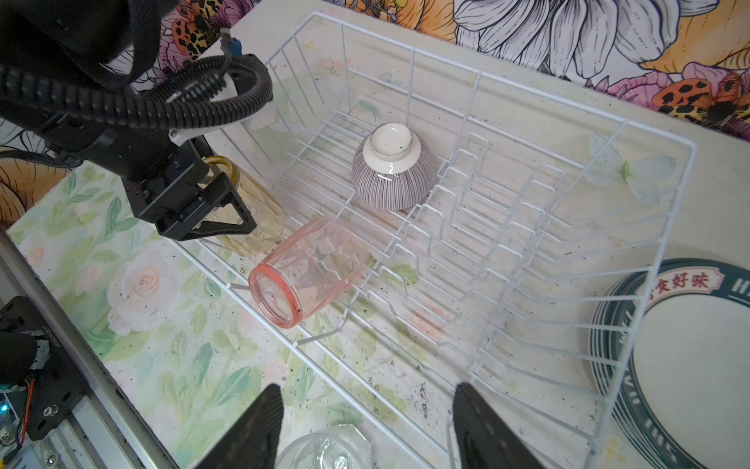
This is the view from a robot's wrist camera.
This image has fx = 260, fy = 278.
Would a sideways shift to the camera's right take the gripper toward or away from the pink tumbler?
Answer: away from
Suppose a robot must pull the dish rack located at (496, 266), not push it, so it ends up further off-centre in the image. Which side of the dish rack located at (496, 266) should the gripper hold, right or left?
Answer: right
